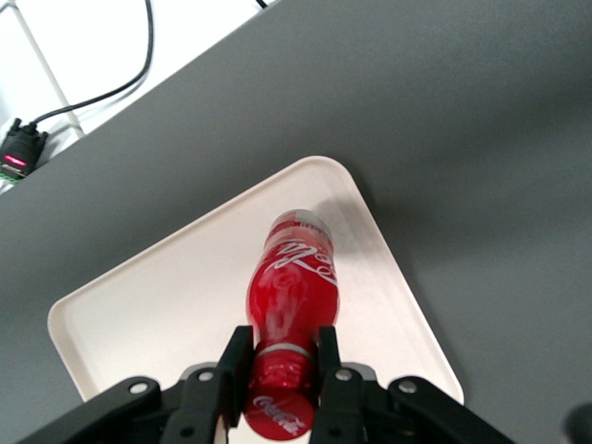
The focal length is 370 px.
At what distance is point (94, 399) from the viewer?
3.94 inches

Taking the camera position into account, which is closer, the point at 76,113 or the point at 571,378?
the point at 571,378

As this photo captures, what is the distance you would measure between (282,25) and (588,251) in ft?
1.003

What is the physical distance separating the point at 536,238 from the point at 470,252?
0.164 feet

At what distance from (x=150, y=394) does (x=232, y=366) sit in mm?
26

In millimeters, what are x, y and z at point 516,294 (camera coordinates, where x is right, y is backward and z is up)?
(179, -294, -59)

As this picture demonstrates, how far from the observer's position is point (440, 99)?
28.9 centimetres

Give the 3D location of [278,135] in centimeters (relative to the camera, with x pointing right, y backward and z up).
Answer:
(-1.5, -32.3, 7.6)

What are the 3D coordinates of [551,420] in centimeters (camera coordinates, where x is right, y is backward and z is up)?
(21.1, -29.9, -16.5)

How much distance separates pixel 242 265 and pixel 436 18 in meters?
0.263

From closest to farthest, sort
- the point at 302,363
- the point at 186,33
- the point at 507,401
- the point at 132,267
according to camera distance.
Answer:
1. the point at 302,363
2. the point at 507,401
3. the point at 186,33
4. the point at 132,267

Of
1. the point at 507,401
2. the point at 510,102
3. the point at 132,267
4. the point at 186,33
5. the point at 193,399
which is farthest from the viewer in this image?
the point at 132,267

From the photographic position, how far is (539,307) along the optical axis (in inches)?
11.44

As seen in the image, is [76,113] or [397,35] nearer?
[397,35]

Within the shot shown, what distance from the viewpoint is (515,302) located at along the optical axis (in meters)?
0.295

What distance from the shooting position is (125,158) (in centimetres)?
36.1

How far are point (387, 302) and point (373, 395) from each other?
22.2cm

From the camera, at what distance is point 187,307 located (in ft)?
1.199

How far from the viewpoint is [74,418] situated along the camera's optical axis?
0.091 meters

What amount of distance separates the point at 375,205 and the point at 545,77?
158 mm

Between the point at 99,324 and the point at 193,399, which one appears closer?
the point at 193,399

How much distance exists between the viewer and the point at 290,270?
181 mm

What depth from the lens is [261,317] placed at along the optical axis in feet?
0.537
